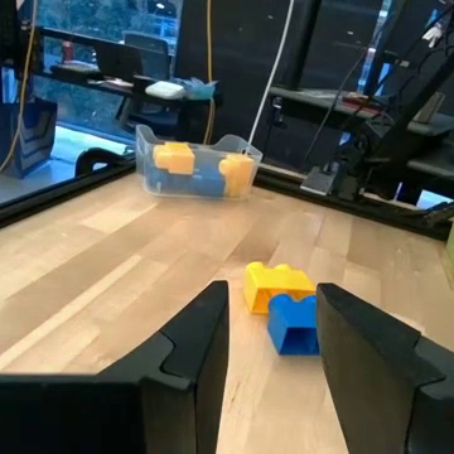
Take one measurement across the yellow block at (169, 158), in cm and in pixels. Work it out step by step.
Actual size ≈ 5.9 cm
Edges: (154, 158), (193, 158)
Apparent size = 193 − 154 = 39 px
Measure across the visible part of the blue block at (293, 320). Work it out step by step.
Actual size ≈ 4.8 cm
Edges: (293, 300), (293, 355)
Apparent size = 355 − 300 = 55 px
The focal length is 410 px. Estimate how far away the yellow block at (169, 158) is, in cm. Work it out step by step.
Depth = focal length × actual size / apparent size = 410 × 5.9 / 39 = 62.0 cm
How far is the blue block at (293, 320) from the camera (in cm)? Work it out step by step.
Depth = focal length × actual size / apparent size = 410 × 4.8 / 55 = 35.8 cm
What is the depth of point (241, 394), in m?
0.314
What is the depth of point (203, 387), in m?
0.066
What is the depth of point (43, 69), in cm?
229.2
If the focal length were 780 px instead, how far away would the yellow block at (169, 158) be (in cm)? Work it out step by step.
Depth = focal length × actual size / apparent size = 780 × 5.9 / 39 = 118.0 cm
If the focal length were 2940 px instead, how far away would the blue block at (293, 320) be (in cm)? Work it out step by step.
Depth = focal length × actual size / apparent size = 2940 × 4.8 / 55 = 256.6 cm
